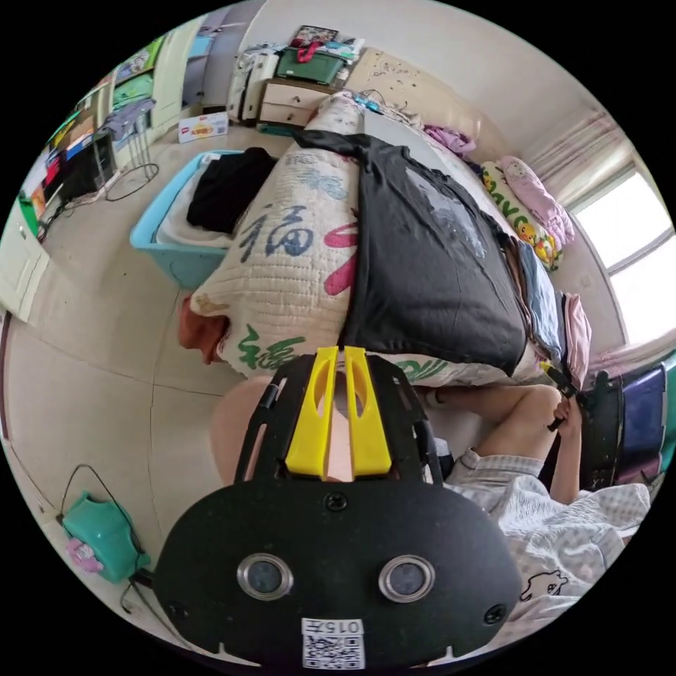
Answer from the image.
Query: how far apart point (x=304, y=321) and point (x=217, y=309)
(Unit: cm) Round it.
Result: 16cm
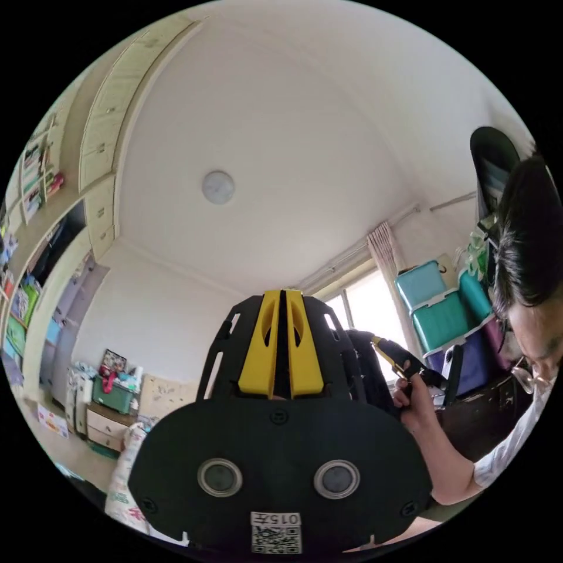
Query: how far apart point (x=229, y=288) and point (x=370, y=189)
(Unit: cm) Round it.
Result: 319cm
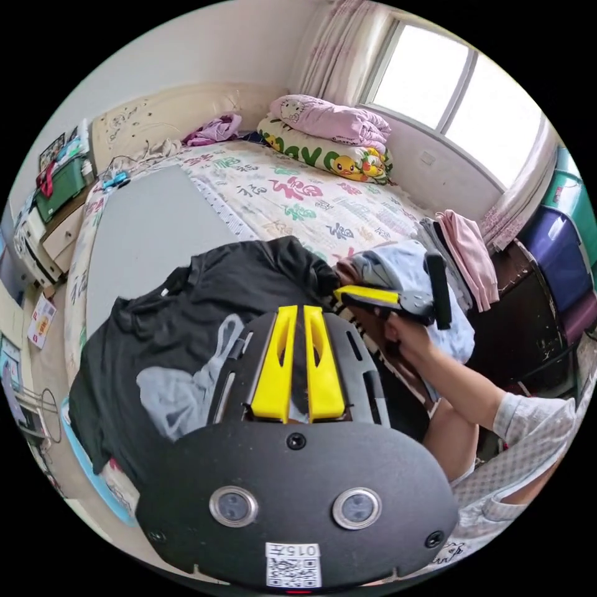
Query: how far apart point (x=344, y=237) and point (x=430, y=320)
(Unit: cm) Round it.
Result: 40cm
